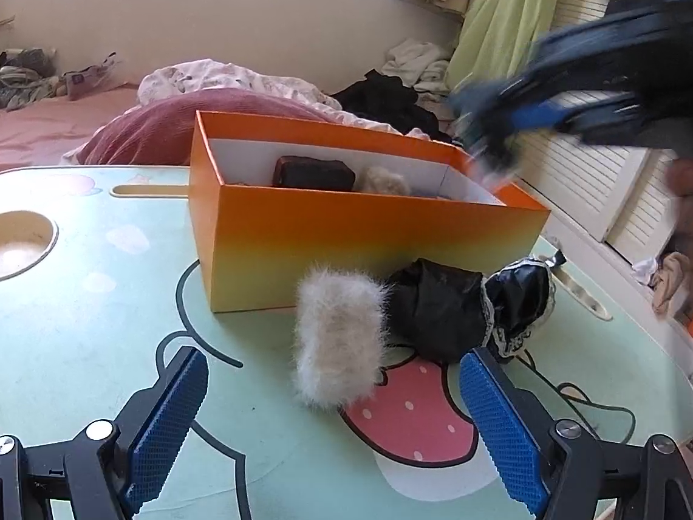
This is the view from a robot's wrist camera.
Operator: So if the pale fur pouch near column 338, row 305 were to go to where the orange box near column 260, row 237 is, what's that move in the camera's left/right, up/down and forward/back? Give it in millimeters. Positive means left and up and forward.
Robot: +34, +27, +25
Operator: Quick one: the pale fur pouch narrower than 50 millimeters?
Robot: yes
